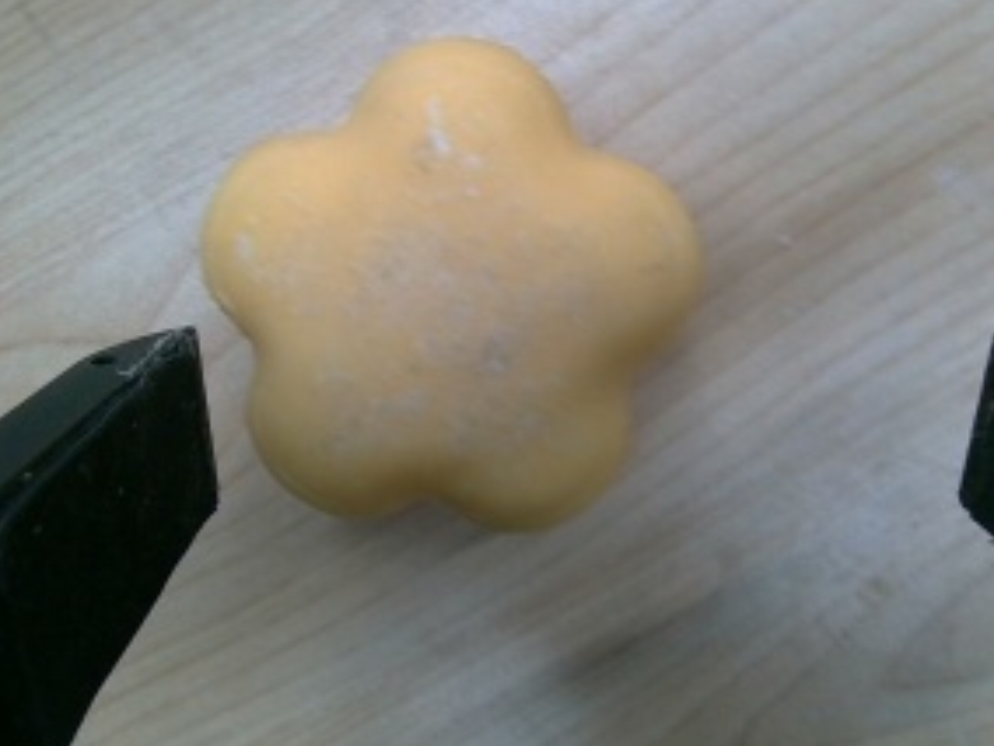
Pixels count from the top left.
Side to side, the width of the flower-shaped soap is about 0.065 meters.
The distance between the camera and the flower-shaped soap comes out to 0.095 meters.
